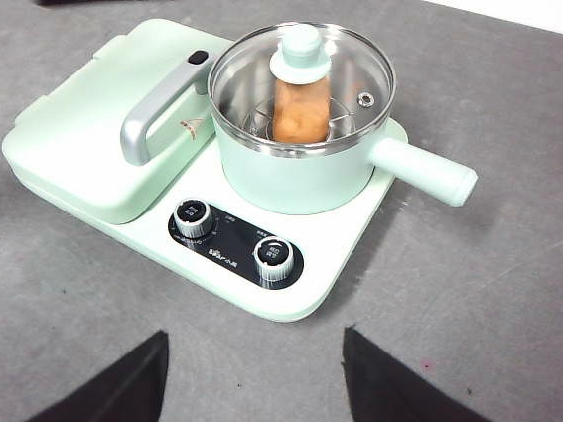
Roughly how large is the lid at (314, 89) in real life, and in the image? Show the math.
Real span ≈ 15.5 cm
Edges: (209, 89), (394, 89)
Apparent span = 394 - 209 = 185 px
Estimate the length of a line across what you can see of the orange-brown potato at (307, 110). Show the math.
Real span ≈ 4.7 cm
Edges: (274, 110), (329, 110)
Apparent span = 329 - 274 = 55 px
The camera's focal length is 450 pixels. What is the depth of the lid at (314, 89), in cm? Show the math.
Depth = focal length · real span / apparent span = 450 · 15.5 / 185 = 37.7 cm
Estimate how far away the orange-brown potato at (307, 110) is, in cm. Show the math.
Depth = focal length · real span / apparent span = 450 · 4.7 / 55 = 38.5 cm
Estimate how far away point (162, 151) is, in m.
0.425
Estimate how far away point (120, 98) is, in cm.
46.9
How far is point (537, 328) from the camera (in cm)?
40.1
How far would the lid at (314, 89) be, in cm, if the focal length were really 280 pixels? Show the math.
Depth = focal length · real span / apparent span = 280 · 15.5 / 185 = 23.5 cm
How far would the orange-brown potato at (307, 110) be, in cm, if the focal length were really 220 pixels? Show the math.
Depth = focal length · real span / apparent span = 220 · 4.7 / 55 = 18.8 cm
